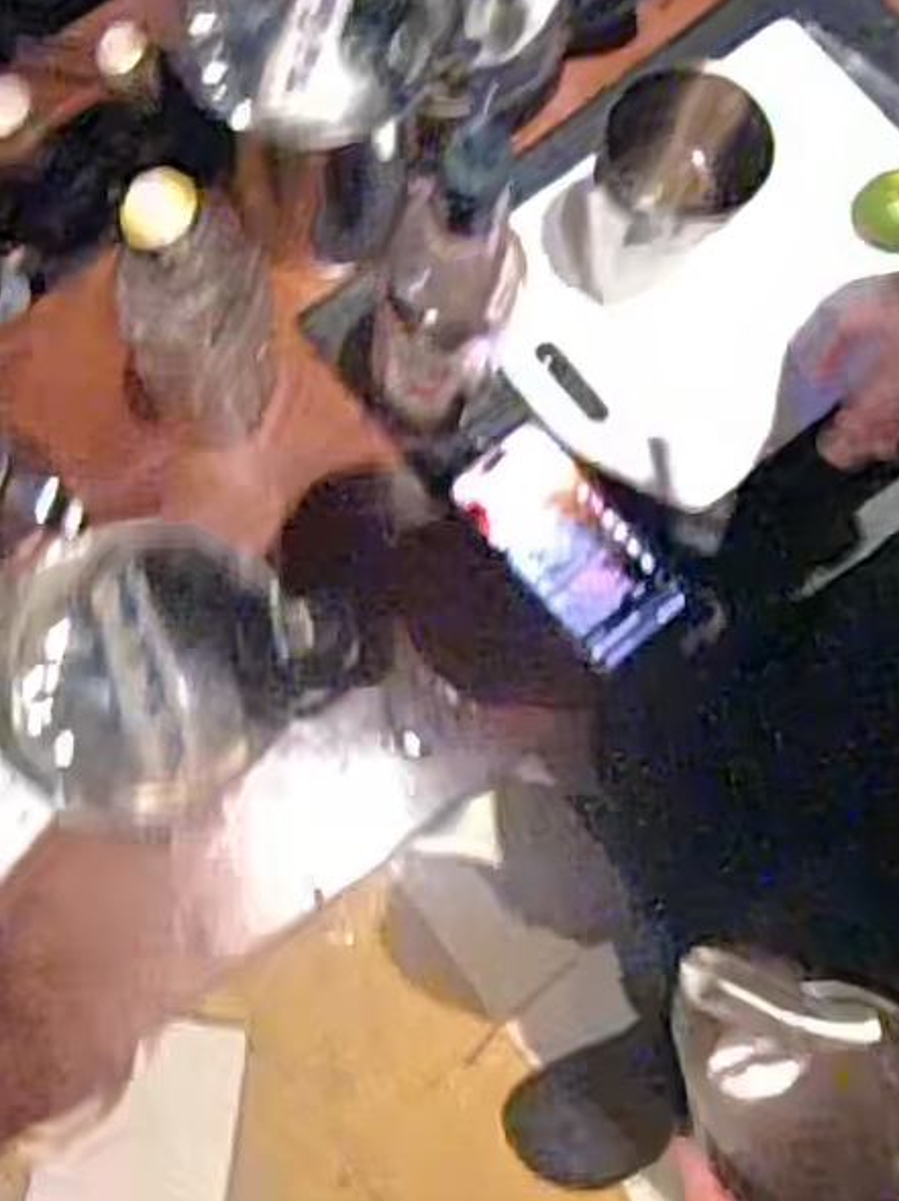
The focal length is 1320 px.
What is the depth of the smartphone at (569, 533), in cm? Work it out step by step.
Edges: (485, 447), (654, 641)
Real span across the view ≈ 15.1 cm
Span in pixels = √((654 - 485)² + (641 - 447)²) = 257 px
Depth = focal length × real span / span in pixels = 1320 × 15.1 / 257 = 77.6 cm
